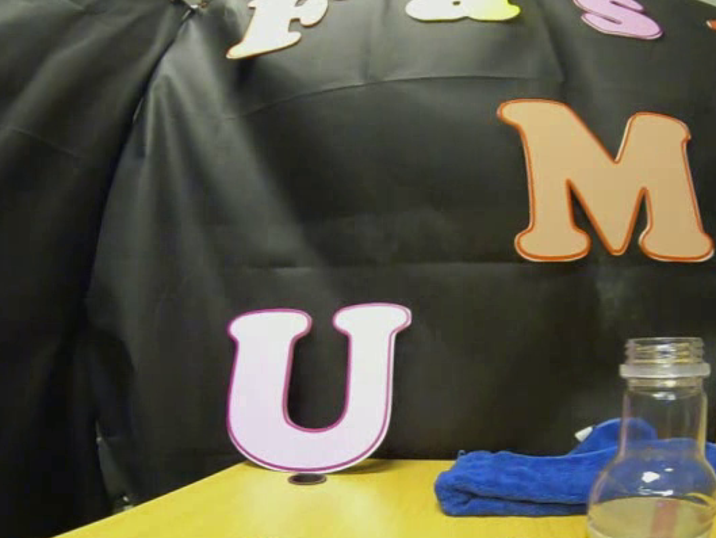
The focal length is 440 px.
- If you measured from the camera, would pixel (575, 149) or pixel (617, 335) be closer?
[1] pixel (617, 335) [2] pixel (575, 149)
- 1
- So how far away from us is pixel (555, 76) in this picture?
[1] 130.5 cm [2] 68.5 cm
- 2
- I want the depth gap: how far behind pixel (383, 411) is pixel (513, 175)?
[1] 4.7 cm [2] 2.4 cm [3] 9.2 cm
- 3
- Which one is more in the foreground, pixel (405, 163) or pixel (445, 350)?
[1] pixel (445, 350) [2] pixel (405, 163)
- 1
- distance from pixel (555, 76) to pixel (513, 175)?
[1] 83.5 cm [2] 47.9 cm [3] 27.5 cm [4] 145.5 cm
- 3
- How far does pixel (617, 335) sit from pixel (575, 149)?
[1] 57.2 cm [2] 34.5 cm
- 2
